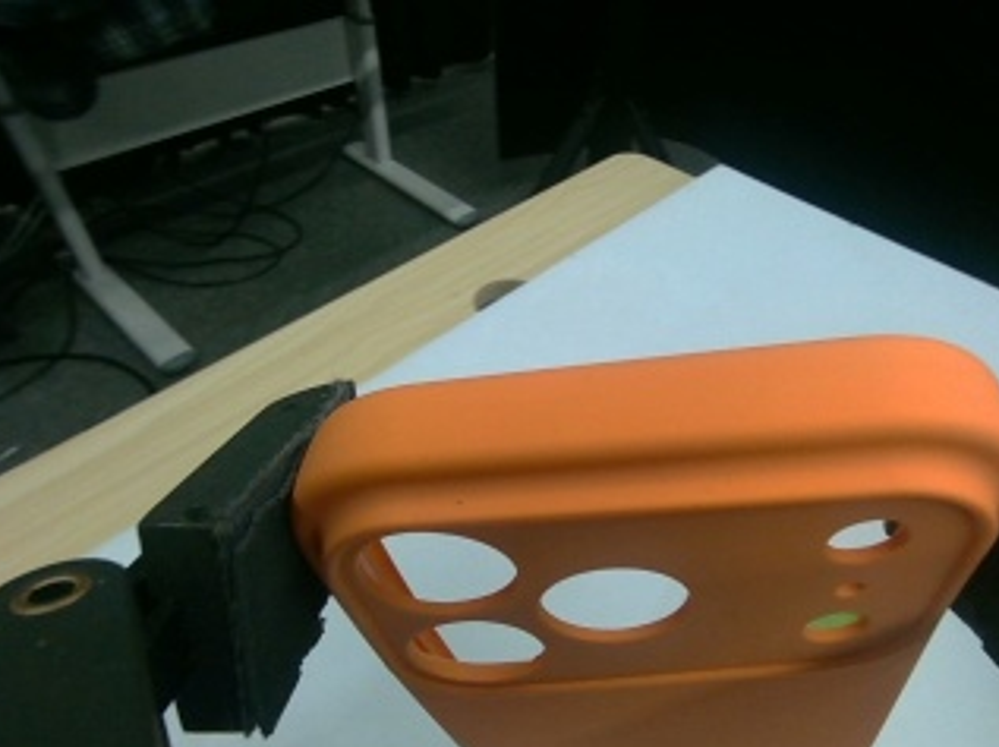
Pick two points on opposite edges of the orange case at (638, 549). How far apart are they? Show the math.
Actual size ≈ 7.1 cm
Endpoints: (310, 556), (991, 542)
Apparent size = √((991 − 310)² + (556 − 542)²) = 681 px
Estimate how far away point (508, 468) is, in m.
0.064
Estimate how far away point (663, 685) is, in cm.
9.3
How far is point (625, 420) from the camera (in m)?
0.064
